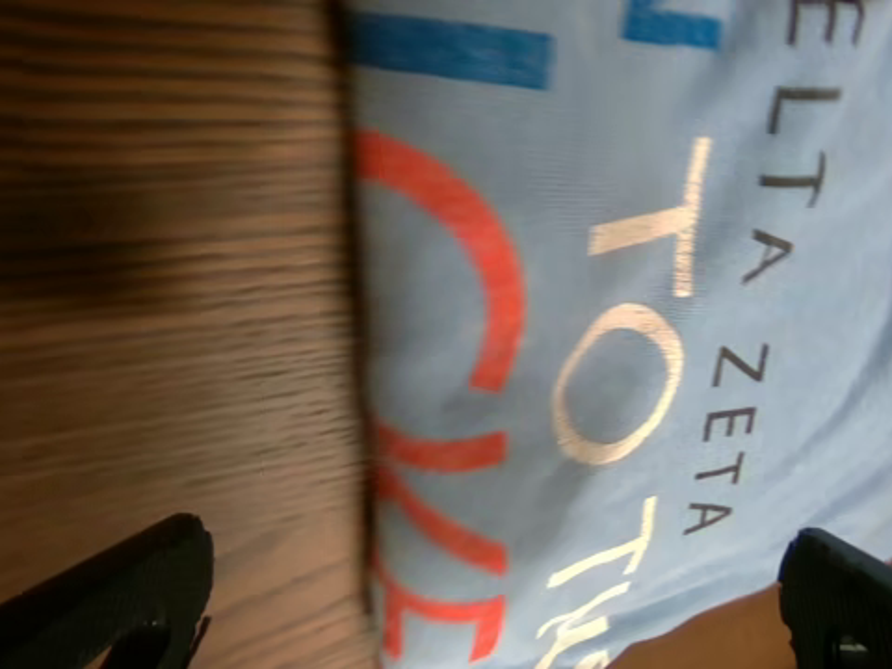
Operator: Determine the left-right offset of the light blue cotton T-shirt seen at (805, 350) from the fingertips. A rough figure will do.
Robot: Estimate: 3 in right.
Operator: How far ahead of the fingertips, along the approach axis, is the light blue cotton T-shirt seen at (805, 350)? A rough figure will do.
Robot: Looks like 3 in.
